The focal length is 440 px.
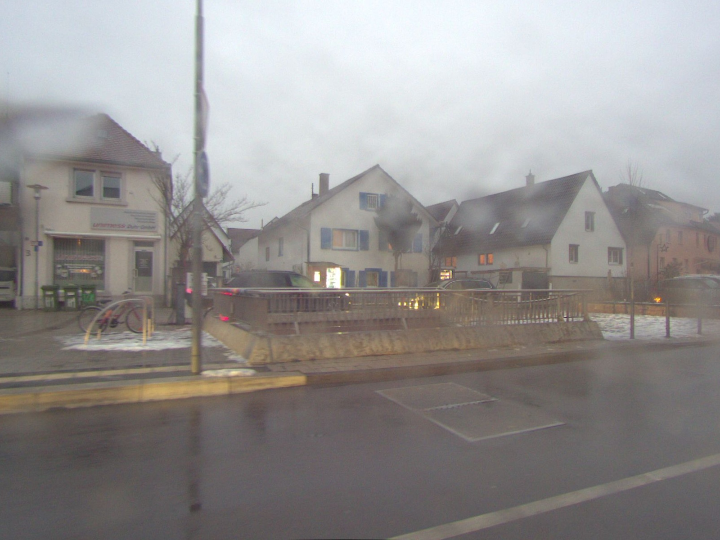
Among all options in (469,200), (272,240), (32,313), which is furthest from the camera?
(469,200)

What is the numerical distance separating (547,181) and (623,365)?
31935mm

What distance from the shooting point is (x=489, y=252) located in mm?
37047

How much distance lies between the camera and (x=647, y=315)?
16.3 m

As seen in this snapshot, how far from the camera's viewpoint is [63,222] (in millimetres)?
18878

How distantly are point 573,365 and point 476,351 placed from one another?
5.17 feet

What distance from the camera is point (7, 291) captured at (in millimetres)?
18940

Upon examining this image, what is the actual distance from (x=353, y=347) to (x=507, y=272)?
26.3 m

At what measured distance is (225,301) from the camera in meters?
9.75

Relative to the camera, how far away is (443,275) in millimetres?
27612

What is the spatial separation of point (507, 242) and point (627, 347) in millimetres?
26709

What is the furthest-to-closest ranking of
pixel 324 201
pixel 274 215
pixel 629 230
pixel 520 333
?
pixel 274 215, pixel 324 201, pixel 629 230, pixel 520 333

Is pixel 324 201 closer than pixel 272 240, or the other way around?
pixel 324 201

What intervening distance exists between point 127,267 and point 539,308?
17.8 metres

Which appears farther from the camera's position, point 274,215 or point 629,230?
point 274,215

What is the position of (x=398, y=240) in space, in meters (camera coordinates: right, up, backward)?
(2.10, 1.58, -24.70)

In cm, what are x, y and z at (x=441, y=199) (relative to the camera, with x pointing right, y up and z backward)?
(856, 717, -4712)

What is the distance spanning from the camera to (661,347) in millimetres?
9239

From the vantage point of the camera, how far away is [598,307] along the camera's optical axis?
62.9 ft

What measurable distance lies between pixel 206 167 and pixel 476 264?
114 ft

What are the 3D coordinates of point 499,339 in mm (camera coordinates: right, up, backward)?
(2661, -1285, -8515)

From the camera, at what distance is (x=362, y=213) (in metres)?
26.3

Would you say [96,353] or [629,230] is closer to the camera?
[96,353]
